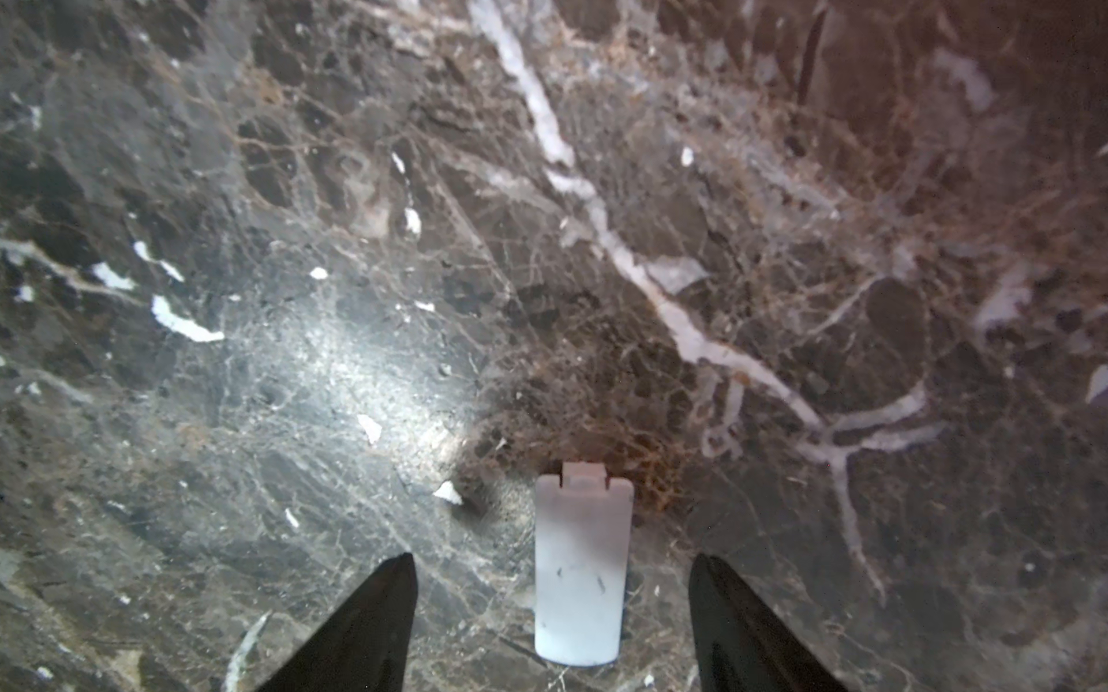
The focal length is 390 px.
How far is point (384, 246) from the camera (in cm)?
9.9
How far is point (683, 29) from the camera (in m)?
0.08
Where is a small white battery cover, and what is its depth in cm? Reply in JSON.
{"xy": [582, 503], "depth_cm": 9.9}
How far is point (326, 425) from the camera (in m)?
0.11
